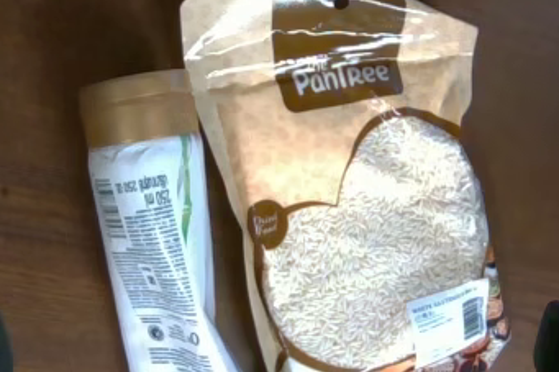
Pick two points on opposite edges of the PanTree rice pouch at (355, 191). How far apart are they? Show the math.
Physical size ≈ 12.8 cm
Endpoints: (239, 222), (468, 162)
Size in pixels = √((468 − 239)² + (222 − 162)²) = 237 px
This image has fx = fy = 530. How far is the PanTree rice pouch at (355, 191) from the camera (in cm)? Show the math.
Depth = focal length × physical size ÷ size in pixels = 530 × 12.8 ÷ 237 = 28.6 cm
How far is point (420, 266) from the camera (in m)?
0.28
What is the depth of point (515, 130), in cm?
32.6
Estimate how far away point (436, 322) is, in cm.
27.9
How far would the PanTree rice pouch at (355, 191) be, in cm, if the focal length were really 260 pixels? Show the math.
Depth = focal length × physical size ÷ size in pixels = 260 × 12.8 ÷ 237 = 14.0 cm
